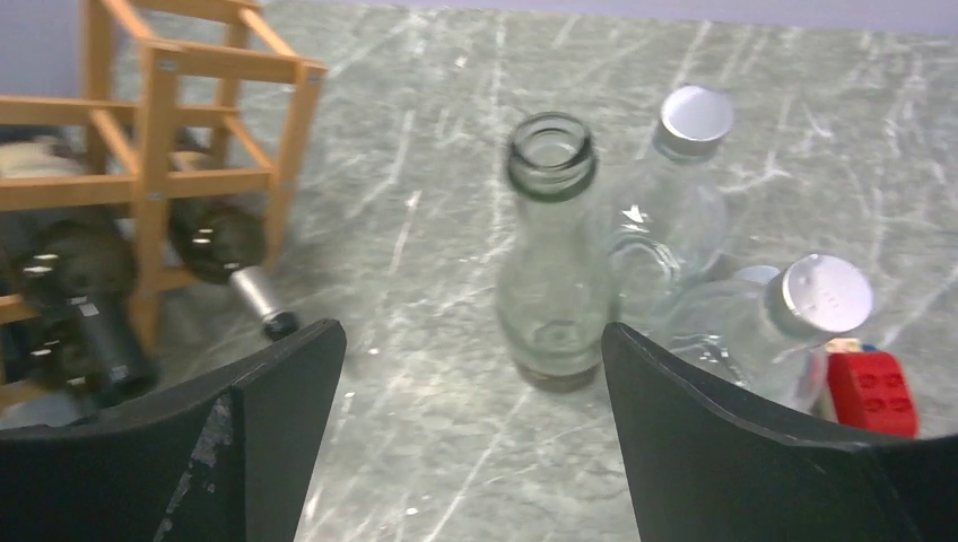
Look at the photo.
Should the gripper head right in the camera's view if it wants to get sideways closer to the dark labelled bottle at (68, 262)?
No.
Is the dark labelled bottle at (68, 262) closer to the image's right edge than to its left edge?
No.
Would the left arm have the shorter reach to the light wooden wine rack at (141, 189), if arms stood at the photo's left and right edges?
Yes.
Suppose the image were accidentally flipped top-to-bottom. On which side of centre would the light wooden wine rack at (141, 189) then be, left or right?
Left.
